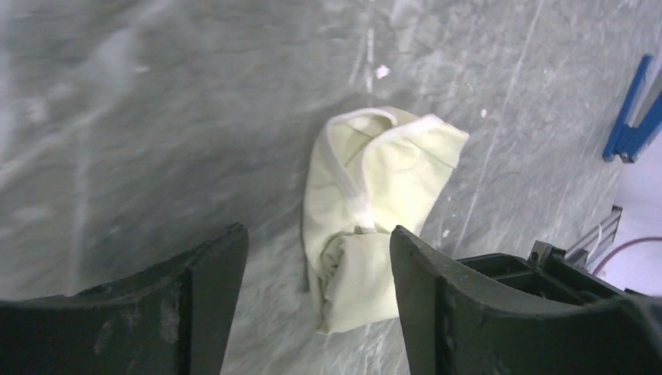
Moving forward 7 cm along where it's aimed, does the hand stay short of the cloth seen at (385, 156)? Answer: no
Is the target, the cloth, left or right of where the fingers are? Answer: right
